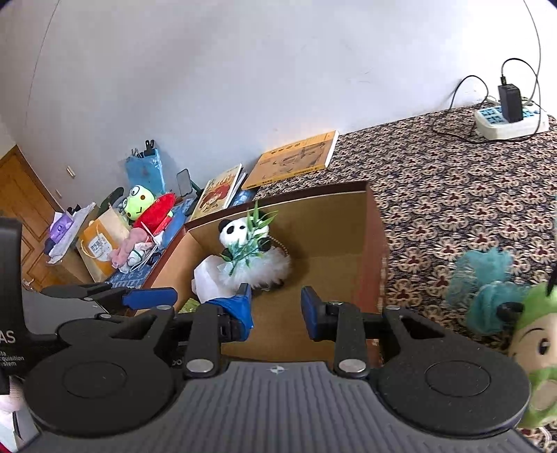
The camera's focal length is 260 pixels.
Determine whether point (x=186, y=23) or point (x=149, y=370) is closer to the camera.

Looking at point (x=186, y=23) and point (x=149, y=370), what sits nearer the lens is point (x=149, y=370).

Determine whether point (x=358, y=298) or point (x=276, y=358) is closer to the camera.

Looking at point (x=358, y=298) and point (x=276, y=358), what sits nearer the lens is point (x=358, y=298).

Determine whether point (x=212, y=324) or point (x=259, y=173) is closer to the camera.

Looking at point (x=212, y=324) and point (x=259, y=173), what sits nearer the lens is point (x=212, y=324).

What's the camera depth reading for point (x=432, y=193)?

Looking through the camera, point (x=432, y=193) is about 0.353 m away.

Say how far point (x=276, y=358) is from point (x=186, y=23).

The Euclidean distance from point (x=276, y=358) to point (x=186, y=23) measures 0.840 m.

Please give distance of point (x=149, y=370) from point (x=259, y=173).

Measured point to point, point (x=149, y=370) and point (x=259, y=173) are 0.695 m apart.

